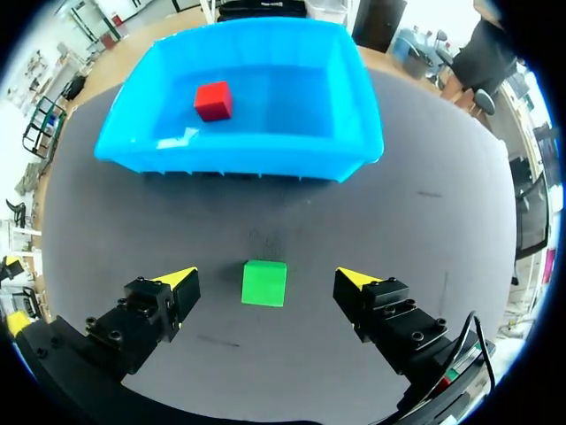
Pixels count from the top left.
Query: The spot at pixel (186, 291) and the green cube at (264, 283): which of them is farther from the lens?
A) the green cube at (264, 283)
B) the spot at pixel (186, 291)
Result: A) the green cube at (264, 283)
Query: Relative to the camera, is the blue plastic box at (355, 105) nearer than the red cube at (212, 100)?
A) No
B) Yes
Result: B) Yes
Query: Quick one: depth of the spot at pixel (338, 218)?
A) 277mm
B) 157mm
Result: B) 157mm
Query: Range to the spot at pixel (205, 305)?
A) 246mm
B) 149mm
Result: B) 149mm
